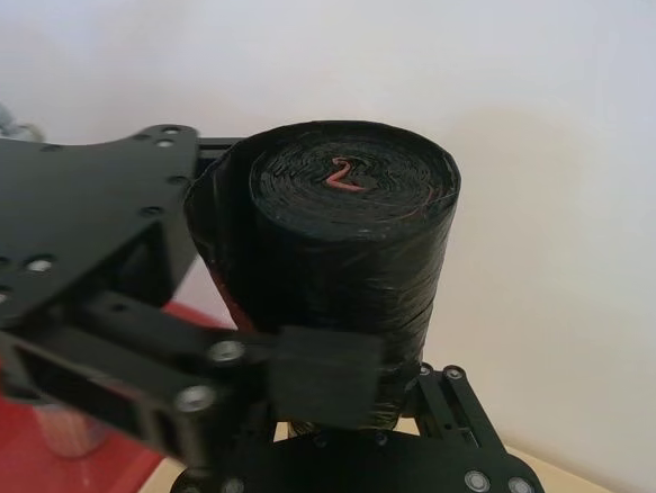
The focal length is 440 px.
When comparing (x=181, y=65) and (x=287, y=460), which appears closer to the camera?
(x=287, y=460)

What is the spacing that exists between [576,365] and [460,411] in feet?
0.523

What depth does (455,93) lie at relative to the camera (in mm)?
212

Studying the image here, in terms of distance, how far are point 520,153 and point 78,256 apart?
0.649ft

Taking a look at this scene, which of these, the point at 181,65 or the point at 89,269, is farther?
the point at 181,65

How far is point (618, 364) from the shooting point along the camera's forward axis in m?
0.248

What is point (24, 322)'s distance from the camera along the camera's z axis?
6.7cm

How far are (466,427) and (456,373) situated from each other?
0.065ft

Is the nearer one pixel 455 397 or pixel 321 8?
pixel 455 397

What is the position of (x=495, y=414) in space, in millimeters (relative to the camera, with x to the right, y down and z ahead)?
(112, 113, 299)

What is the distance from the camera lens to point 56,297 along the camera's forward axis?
0.070m

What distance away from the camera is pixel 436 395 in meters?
0.141

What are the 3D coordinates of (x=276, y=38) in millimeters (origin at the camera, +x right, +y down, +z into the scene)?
(-27, -109, 229)

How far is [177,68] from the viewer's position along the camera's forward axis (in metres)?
0.257

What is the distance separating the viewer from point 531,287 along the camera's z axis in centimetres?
24.4

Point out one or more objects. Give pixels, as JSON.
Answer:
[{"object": "roll", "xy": [342, 242]}]

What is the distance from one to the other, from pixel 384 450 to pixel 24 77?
0.342 m

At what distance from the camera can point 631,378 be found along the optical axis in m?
0.249
